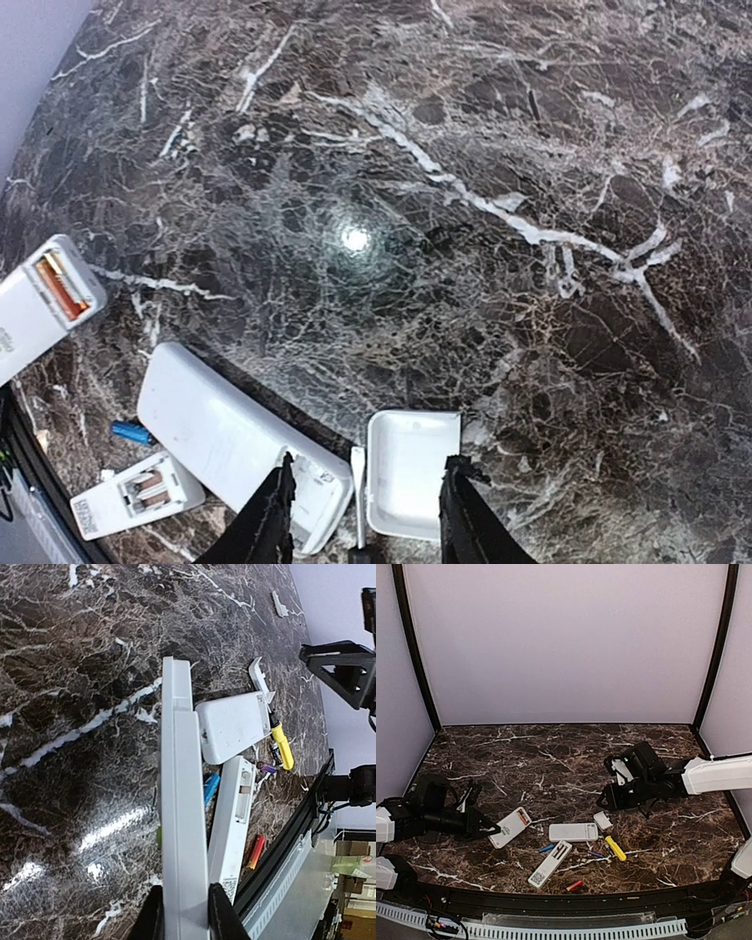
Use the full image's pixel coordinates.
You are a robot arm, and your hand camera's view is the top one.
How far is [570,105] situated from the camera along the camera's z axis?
15.3 centimetres

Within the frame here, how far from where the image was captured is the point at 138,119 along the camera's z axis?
27.5 cm

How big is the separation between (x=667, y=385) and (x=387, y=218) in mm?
140

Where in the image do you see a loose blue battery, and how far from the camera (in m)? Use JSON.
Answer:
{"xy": [130, 433], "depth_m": 0.213}

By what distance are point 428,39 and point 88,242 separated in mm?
291

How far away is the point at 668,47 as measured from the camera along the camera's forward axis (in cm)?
13.5

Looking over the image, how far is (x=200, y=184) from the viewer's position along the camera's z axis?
0.229m

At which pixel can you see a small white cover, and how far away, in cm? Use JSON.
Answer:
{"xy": [411, 472], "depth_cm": 15.4}

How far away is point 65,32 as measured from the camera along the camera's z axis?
40.9cm

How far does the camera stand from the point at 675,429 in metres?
0.119

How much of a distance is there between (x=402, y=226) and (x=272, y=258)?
0.069m

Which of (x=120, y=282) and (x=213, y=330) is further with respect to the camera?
(x=120, y=282)

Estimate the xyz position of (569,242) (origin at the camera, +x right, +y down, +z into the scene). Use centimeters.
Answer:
(8.2, -1.7, 14.7)

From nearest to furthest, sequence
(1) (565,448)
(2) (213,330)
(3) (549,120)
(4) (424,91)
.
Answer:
(1) (565,448) < (3) (549,120) < (4) (424,91) < (2) (213,330)

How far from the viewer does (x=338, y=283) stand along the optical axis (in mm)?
182

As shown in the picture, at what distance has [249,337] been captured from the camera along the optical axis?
0.647 ft

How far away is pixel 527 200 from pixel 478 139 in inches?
1.42

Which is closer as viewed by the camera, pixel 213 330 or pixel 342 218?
pixel 342 218

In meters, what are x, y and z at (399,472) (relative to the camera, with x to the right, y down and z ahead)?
(0.015, 0.080, 0.156)
